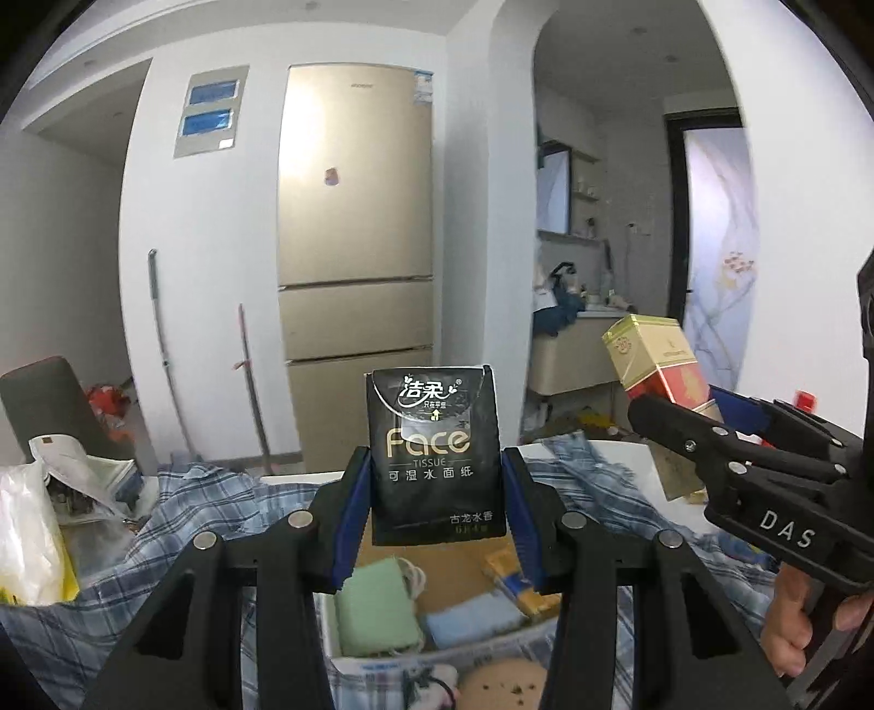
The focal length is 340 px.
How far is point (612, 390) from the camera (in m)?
2.156
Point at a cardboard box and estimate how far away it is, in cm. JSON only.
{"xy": [437, 596], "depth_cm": 27.4}
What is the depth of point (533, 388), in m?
1.656
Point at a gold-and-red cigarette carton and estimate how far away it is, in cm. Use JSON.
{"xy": [659, 364], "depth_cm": 12.7}
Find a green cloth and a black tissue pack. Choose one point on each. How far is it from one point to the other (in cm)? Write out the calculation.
Green cloth: pixel (377, 609), depth ≈ 23.6 cm
Black tissue pack: pixel (436, 456), depth ≈ 11.7 cm
Difference across the image ≈ 18.8 cm
Depth difference = 23.6 - 11.7 = 11.9 cm
Distance = sqrt(difference across the image^2 + depth difference^2) = sqrt(18.8^2 + 11.9^2) = 22.2 cm
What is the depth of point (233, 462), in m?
1.553
